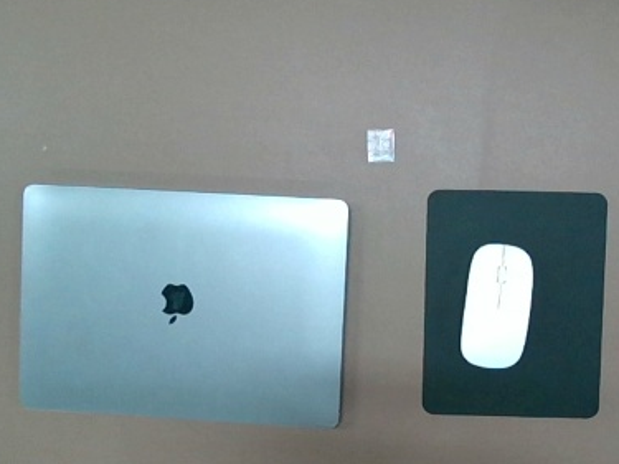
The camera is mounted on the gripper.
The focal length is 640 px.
Where along the depth axis is the spot at pixel (601, 164), counting from the camera?
[1] 871 millimetres
[2] 552 millimetres
[2] 552 millimetres
What's the as-the-crow-flies distance from the spot at pixel (431, 293) to the spot at pixel (86, 17)?
[1] 407 millimetres
[2] 600 millimetres
[3] 883 millimetres
[1] 407 millimetres
Report the point-to-point distance between the spot at pixel (601, 195) and the spot at pixel (40, 93).
[1] 2532 millimetres
[2] 5553 millimetres
[3] 1155 millimetres
[4] 527 millimetres
[4] 527 millimetres
